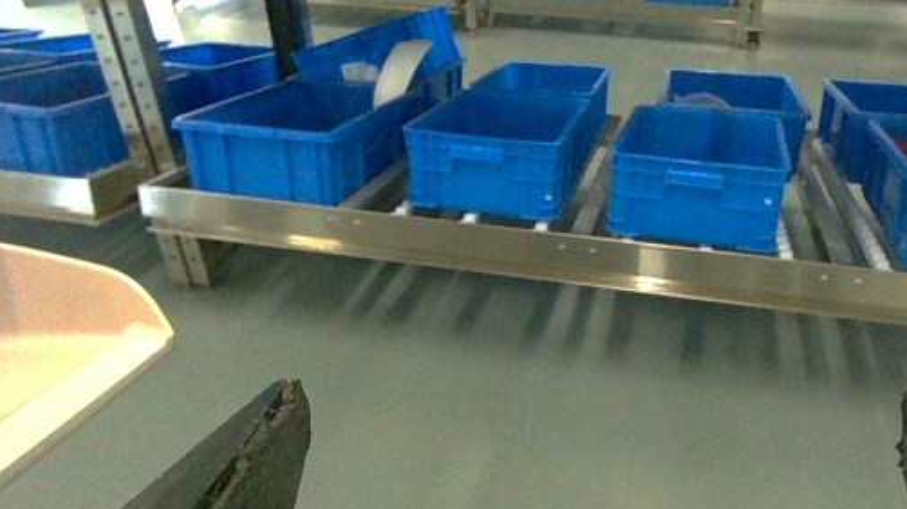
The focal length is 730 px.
<question>How far is the tray at (49, 340) in front of your fingers, counting only the direction they point in centimeters?</question>
<answer>17.4</answer>
<question>For alignment with the tray at (49, 340), is a left correction of the hand required?</question>
<answer>yes</answer>
